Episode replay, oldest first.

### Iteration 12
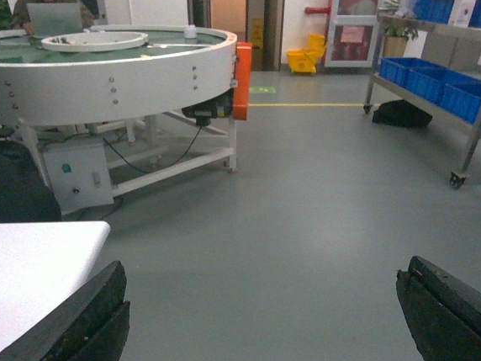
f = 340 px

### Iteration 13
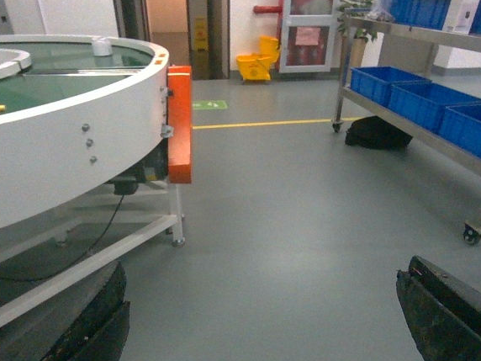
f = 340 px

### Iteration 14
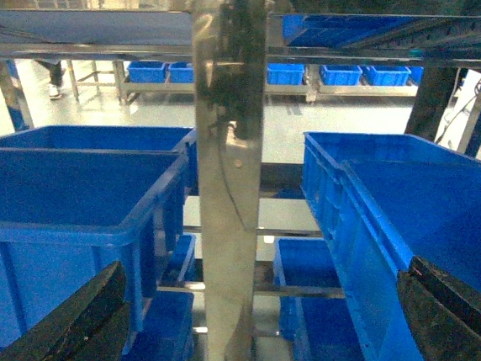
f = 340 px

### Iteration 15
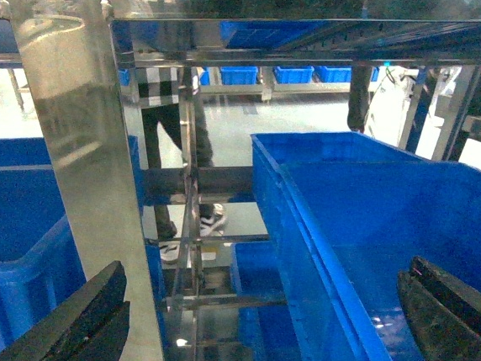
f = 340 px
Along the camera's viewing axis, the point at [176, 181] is 3.3 feet out.
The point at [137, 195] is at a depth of 0.6 feet.
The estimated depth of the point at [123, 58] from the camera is 0.5 feet.
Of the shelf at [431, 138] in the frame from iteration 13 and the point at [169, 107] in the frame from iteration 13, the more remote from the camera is the shelf at [431, 138] in the frame from iteration 13.
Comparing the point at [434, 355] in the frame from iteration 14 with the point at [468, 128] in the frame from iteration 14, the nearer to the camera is the point at [434, 355] in the frame from iteration 14.
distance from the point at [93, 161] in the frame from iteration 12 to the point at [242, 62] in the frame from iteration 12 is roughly 3.2 feet
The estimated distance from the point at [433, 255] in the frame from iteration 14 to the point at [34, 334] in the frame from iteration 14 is 2.2 feet.
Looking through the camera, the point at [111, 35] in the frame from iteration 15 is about 0.4 feet away.
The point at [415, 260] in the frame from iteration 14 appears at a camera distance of 0.3 feet.
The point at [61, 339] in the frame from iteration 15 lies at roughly 0.2 feet from the camera.
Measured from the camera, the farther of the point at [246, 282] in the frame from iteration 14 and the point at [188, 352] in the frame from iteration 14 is the point at [188, 352] in the frame from iteration 14.
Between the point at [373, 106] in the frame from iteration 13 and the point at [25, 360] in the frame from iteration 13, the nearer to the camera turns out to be the point at [25, 360] in the frame from iteration 13.
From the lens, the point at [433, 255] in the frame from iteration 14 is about 2.0 feet away.
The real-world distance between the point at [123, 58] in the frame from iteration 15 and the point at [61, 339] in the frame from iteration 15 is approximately 0.4 feet.
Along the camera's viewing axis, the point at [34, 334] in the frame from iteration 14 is 0.2 feet out.
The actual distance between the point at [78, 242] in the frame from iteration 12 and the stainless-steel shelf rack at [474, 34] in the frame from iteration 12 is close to 7.9 feet.
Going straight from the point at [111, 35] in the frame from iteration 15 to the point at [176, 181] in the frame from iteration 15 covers 2.9 feet.
